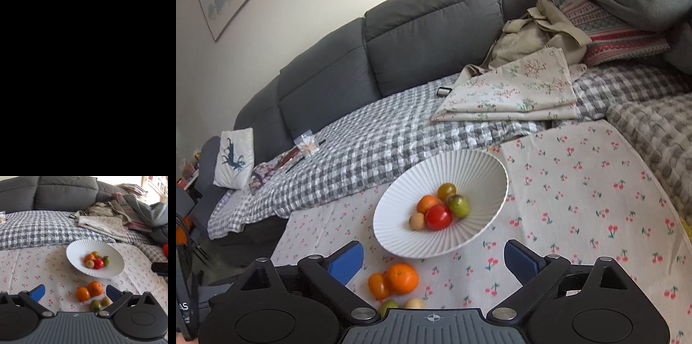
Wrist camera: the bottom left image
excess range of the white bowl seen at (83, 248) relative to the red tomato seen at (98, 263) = 6.9 cm.
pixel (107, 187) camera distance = 83.3 cm.
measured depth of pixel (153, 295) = 28.0 cm.
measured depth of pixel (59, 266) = 31.7 cm.
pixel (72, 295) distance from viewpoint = 24.4 cm.
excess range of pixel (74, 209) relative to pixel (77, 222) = 28.3 cm.
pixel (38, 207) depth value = 70.2 cm.
